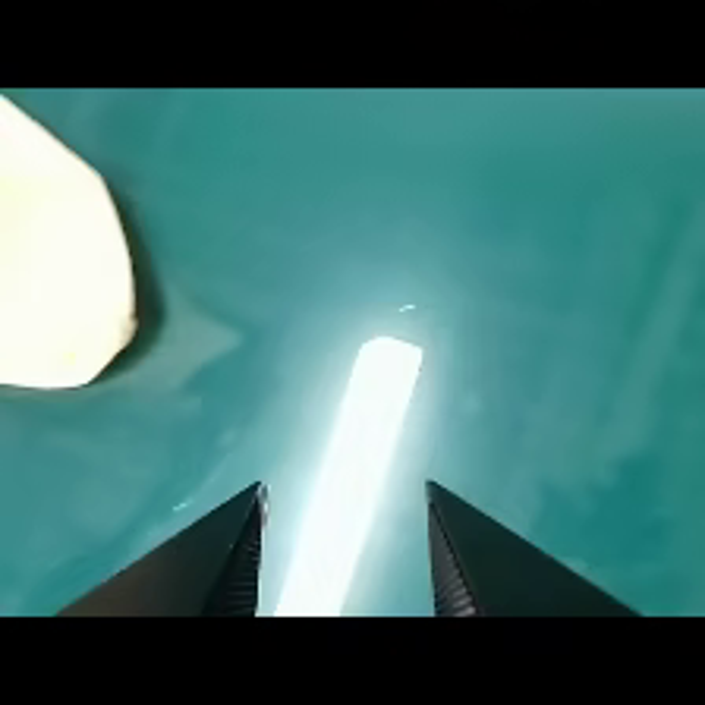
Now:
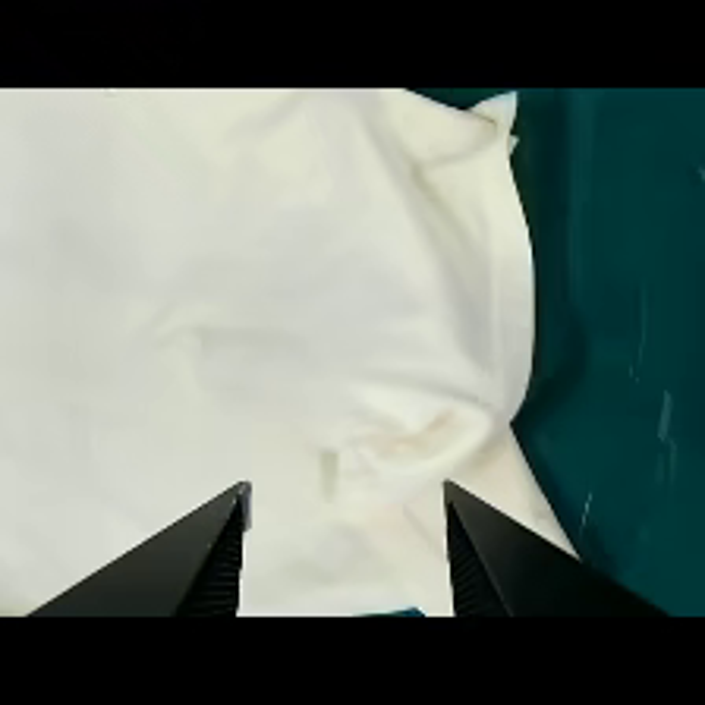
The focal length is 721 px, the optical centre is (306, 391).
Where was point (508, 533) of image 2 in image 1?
on the gripper
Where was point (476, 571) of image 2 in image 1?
on the gripper
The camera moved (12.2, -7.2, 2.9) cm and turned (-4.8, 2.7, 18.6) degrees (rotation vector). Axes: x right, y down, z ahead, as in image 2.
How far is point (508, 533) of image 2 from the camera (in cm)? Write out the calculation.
Same point in image 1: it moves with the camera, so can't triangulate
Depth ~ 13.3 cm
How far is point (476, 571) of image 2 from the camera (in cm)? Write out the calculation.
Same point in image 1: it moves with the camera, so can't triangulate
Depth ~ 13.6 cm
